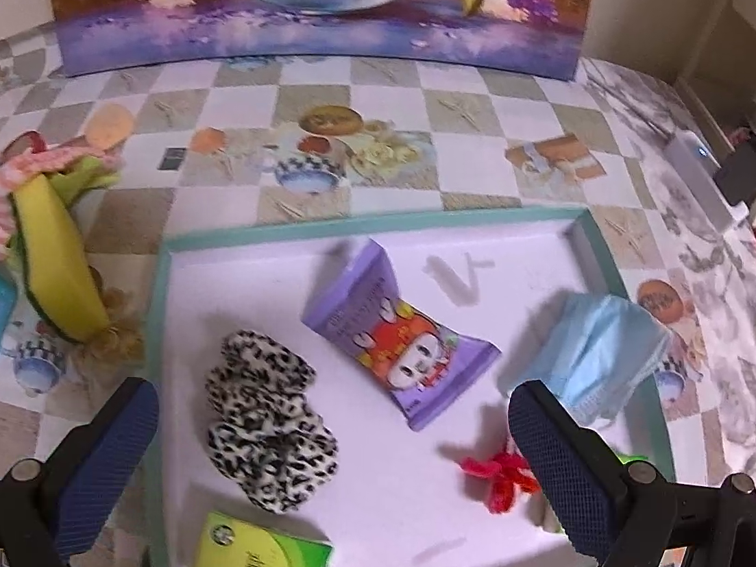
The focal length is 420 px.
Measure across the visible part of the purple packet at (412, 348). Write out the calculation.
True size ≈ 9.4 cm
Opposite edges: (338, 278), (460, 394)
Size in pixels = √((460 - 338)² + (394 - 278)²) = 168 px
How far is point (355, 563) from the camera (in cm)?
17.9
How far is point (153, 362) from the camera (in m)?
0.22
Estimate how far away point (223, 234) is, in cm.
25.0
